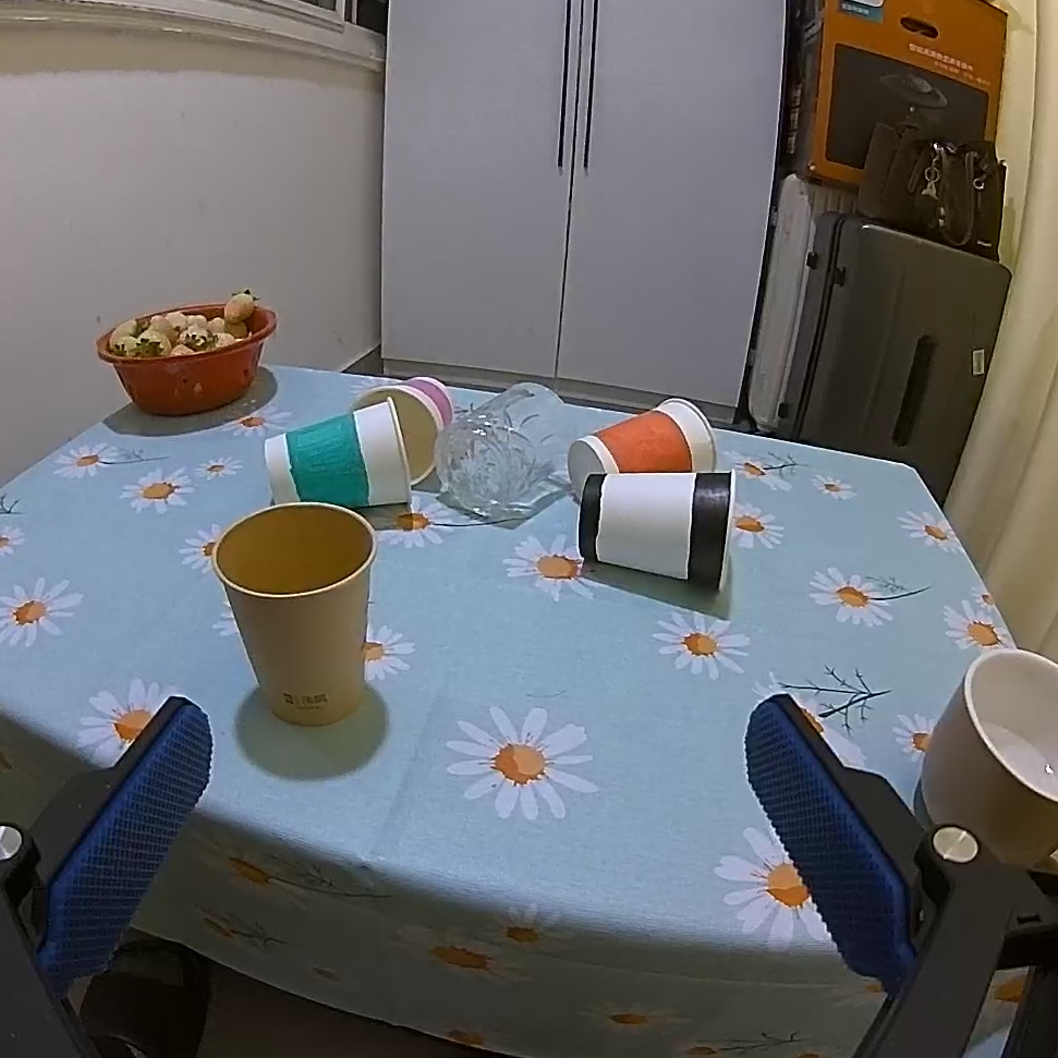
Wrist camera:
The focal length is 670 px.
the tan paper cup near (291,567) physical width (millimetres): 56
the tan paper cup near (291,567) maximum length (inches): 3.9
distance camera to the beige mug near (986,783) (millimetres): 194
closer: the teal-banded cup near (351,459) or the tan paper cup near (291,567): tan paper cup
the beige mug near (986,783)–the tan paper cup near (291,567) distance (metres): 0.321
